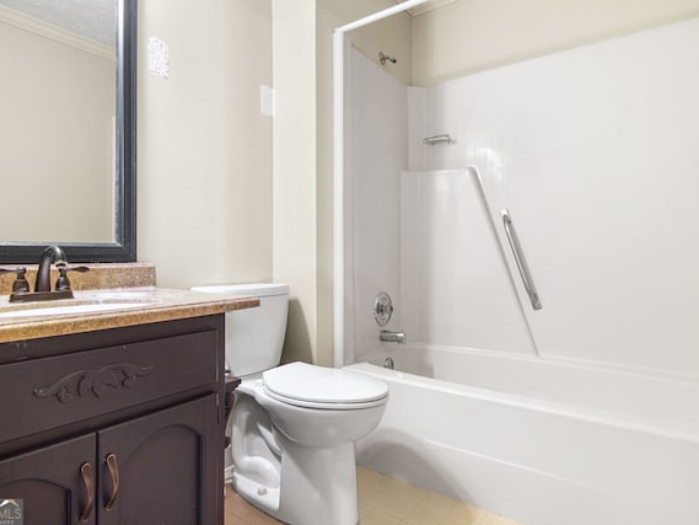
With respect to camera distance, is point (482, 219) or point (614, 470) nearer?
point (614, 470)

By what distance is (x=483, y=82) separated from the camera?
242 centimetres

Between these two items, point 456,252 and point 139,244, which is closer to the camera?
point 139,244

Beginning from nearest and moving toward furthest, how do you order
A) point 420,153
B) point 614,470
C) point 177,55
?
1. point 614,470
2. point 177,55
3. point 420,153

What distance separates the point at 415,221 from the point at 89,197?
1761 mm

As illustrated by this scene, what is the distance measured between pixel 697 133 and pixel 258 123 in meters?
1.94

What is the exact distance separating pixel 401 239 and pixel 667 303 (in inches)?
52.6

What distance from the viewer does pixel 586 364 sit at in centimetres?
210

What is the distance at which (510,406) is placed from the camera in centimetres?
149

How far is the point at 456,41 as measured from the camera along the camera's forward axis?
254 cm

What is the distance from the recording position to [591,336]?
213 centimetres

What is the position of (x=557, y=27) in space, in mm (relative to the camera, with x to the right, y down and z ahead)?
(1088, -1233, 2241)

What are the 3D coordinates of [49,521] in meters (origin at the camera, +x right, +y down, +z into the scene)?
(-0.54, 0.47, 0.74)

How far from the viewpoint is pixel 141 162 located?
4.84ft

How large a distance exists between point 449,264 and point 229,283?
132cm

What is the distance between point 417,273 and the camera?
2577 mm

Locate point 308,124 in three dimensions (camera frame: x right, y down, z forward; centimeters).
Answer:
(-18, -61, 187)

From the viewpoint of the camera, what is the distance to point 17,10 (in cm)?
121

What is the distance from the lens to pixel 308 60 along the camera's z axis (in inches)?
73.6

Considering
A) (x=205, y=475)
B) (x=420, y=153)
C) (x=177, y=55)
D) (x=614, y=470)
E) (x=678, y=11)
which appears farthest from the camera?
(x=420, y=153)

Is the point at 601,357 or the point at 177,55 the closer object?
the point at 177,55

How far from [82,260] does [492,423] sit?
1491mm

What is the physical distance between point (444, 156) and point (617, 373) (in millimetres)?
1454
